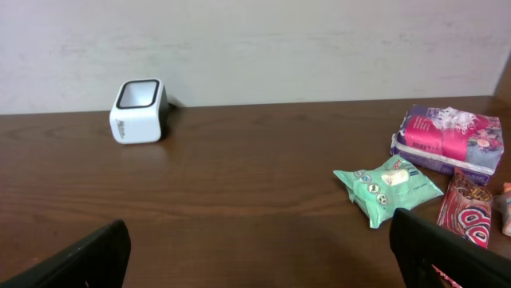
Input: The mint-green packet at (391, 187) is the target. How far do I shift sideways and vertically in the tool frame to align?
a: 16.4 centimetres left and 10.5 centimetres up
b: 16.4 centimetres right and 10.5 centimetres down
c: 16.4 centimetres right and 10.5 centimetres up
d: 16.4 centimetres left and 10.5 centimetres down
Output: b: 16.4 centimetres right and 10.5 centimetres down
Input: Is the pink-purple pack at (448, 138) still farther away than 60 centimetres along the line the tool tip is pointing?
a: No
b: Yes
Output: a: No
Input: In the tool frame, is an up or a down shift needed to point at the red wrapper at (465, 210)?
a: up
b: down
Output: b: down
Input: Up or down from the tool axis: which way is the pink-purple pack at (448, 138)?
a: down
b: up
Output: a: down
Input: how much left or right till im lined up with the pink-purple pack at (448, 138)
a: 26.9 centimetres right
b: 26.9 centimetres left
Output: a: 26.9 centimetres right
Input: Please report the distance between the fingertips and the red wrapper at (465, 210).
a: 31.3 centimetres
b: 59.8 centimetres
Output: a: 31.3 centimetres
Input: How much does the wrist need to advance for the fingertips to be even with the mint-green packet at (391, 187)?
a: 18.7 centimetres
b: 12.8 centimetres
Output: a: 18.7 centimetres
